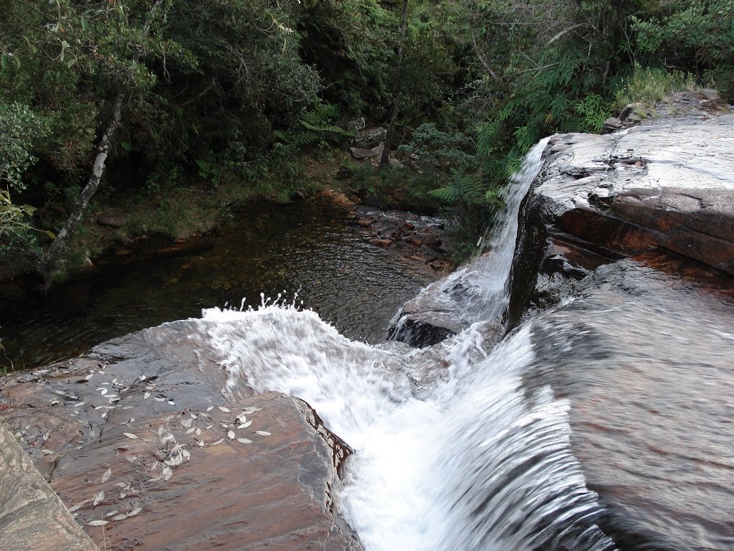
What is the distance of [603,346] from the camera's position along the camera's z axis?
10.5 ft

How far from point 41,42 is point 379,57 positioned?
1308 centimetres

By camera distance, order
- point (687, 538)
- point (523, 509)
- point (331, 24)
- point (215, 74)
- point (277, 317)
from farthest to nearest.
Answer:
point (331, 24) → point (215, 74) → point (277, 317) → point (523, 509) → point (687, 538)

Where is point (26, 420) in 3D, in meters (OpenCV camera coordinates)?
(-2.40, 1.02, 3.43)

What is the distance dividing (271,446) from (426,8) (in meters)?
18.7

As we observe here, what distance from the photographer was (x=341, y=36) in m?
15.8

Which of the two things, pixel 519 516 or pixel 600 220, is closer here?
pixel 519 516

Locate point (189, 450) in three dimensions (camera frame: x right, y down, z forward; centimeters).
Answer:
(-120, 118, 329)

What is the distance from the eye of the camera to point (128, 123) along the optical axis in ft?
36.1

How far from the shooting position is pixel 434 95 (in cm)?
1531

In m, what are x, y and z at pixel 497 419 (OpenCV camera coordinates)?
(0.84, 0.93, 3.16)

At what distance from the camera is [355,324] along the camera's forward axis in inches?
335

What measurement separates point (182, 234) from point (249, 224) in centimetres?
168

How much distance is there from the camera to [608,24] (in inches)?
356

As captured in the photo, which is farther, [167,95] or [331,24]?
[331,24]

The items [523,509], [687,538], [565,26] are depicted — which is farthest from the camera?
[565,26]

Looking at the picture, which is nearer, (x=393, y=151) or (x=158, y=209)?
(x=158, y=209)

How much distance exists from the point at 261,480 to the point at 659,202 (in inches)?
157

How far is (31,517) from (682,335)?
377cm

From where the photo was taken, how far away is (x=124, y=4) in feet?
23.7

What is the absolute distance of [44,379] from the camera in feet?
12.6

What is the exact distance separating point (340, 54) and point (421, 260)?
8717mm

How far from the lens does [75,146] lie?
27.3 feet
